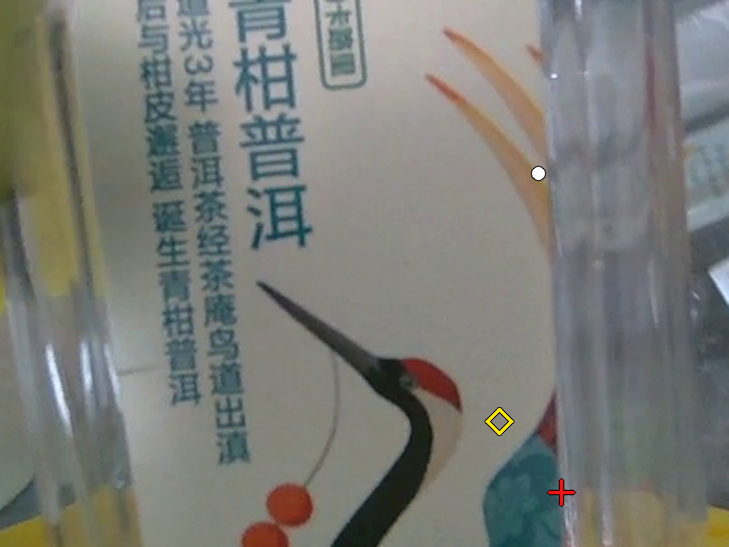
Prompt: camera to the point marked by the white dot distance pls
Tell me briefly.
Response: I'd say 60 mm.

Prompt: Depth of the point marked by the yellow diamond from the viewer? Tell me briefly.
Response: It's about 60 mm away.

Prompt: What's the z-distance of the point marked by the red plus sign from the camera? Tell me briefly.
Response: The point marked by the red plus sign sits about 61 mm away.

